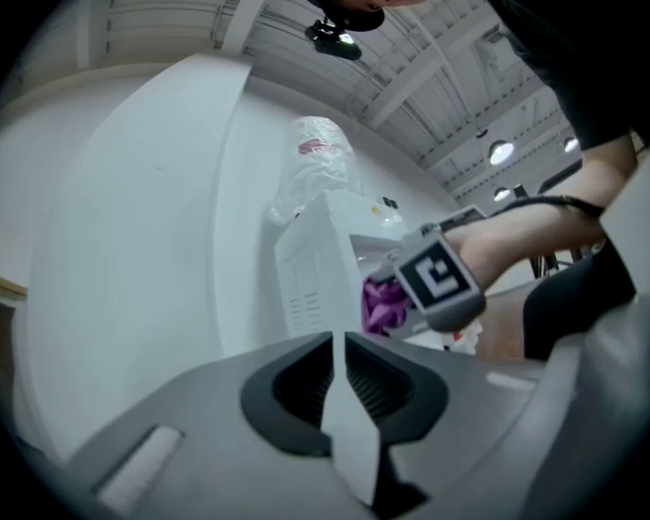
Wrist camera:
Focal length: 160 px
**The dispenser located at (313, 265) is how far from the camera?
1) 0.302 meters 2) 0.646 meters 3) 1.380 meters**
1

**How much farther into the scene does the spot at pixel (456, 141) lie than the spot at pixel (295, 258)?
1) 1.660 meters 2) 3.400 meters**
1

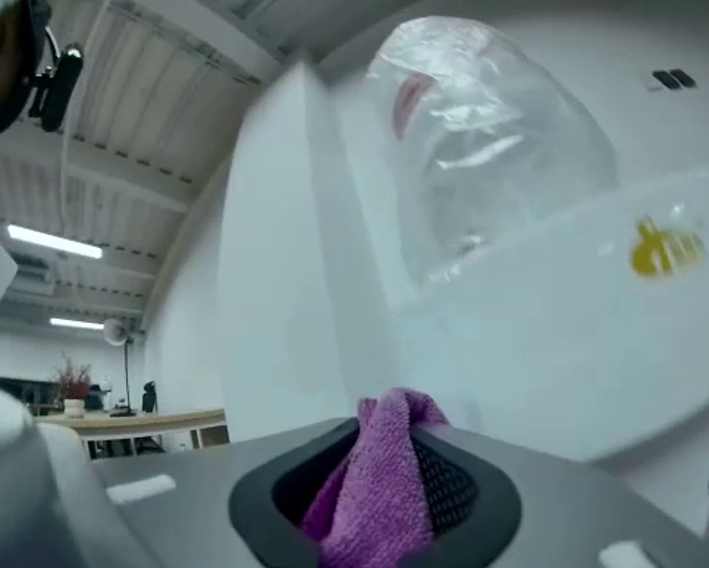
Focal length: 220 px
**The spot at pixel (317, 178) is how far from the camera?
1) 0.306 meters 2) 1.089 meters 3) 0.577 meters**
3

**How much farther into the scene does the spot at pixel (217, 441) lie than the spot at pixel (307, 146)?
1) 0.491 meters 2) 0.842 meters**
1

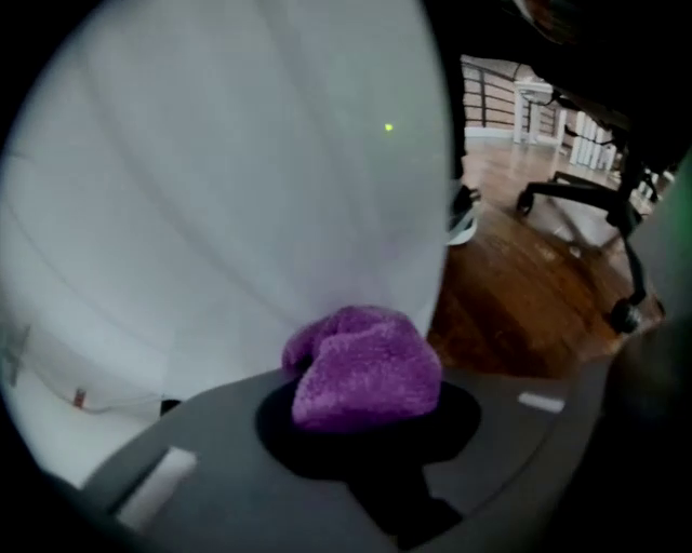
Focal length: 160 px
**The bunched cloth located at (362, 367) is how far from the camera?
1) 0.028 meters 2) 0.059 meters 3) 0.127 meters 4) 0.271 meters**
2

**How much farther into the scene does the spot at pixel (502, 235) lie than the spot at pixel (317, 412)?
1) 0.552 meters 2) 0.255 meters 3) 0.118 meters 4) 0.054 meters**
2

